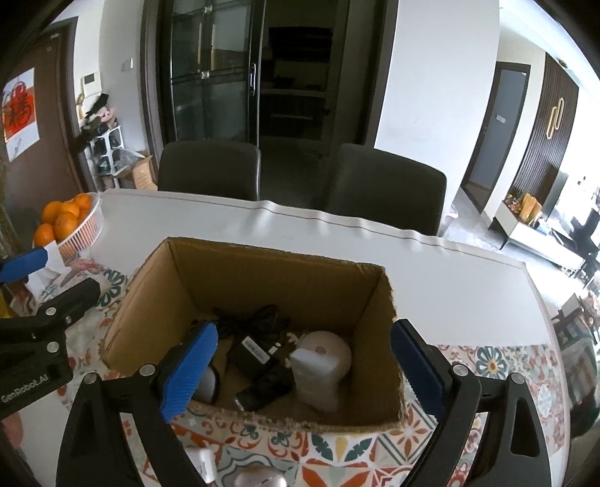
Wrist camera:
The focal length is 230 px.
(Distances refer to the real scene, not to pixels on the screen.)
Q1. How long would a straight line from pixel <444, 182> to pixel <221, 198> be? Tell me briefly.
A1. The straight-line distance between pixel <444, 182> and pixel <221, 198> is 65.3 cm.

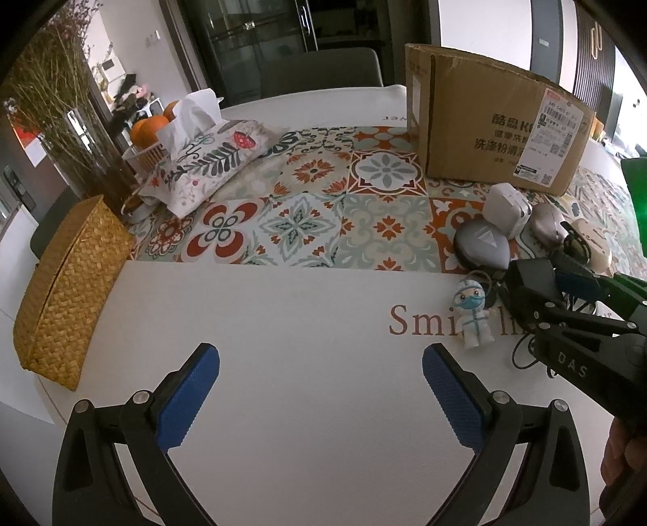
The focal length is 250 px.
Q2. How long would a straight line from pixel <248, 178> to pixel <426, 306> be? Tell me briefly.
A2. The straight-line distance between pixel <248, 178> and pixel <426, 306> is 28.7 cm.

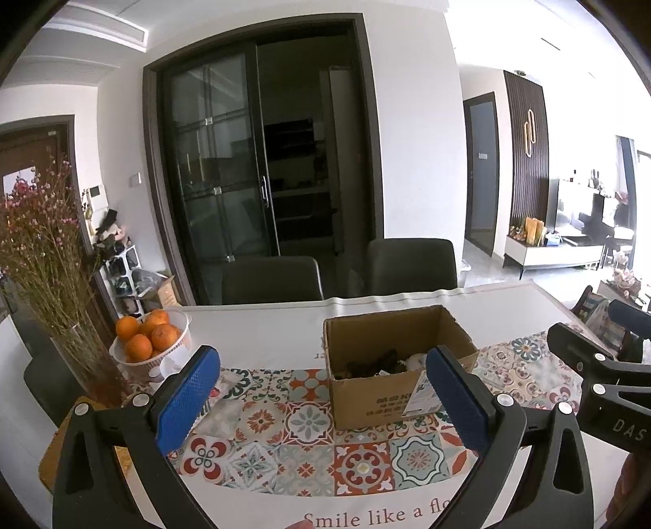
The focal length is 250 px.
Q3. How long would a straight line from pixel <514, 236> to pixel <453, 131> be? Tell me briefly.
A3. The straight-line distance between pixel <514, 236> and pixel <453, 131> is 166.7 cm.

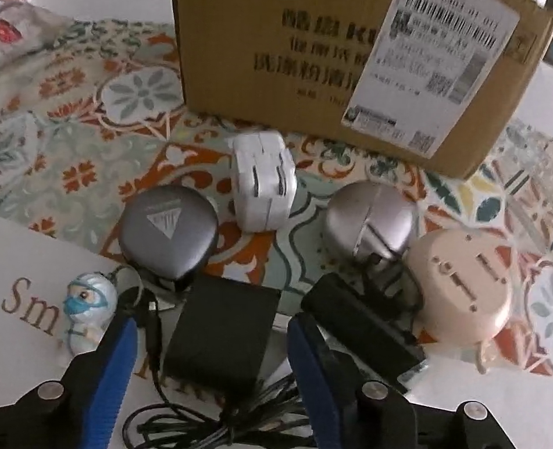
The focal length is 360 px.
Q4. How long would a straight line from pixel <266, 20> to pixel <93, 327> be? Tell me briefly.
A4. The straight-line distance between pixel <266, 20> and pixel <93, 327> is 19.6 cm.

